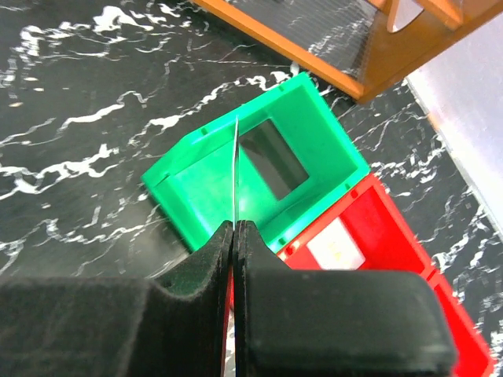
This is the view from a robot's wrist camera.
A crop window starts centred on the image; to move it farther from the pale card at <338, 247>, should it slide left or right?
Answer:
left
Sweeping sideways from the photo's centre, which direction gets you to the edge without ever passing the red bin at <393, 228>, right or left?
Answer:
left
